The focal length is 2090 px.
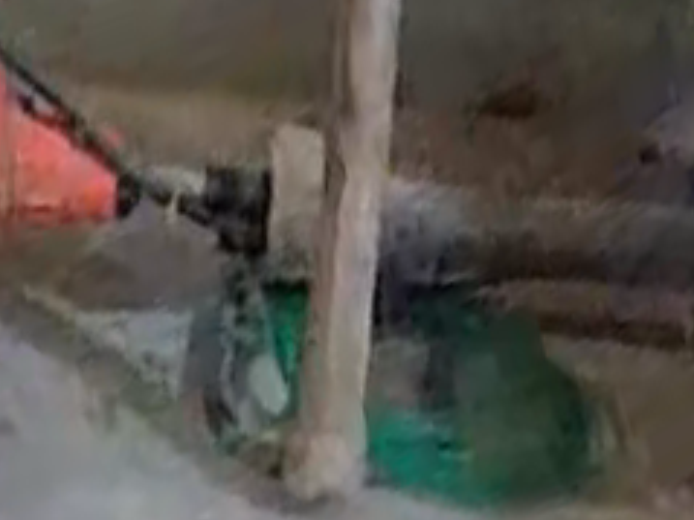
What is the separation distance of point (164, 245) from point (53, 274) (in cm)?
8.1

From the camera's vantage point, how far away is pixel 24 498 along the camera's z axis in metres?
1.25

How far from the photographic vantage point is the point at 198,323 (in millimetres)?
1407

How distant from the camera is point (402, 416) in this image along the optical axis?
1.40m

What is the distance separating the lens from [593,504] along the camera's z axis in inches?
52.16

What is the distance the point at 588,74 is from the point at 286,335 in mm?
408

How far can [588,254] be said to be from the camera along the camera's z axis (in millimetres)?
1444

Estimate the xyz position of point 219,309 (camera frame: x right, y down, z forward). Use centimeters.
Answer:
(-8.6, 3.3, 141.1)

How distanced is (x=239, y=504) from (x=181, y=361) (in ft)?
0.47

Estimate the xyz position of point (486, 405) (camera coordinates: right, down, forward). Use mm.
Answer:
(91, 95, 1410)

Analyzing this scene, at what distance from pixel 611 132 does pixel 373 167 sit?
1.542 ft

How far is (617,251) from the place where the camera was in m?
1.45

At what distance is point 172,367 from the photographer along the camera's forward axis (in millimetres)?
1393

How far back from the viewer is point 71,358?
1340 mm

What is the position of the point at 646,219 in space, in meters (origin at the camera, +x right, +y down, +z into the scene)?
(0.200, -0.028, 1.452)

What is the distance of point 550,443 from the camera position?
1406 millimetres

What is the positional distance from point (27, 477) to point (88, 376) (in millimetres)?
102
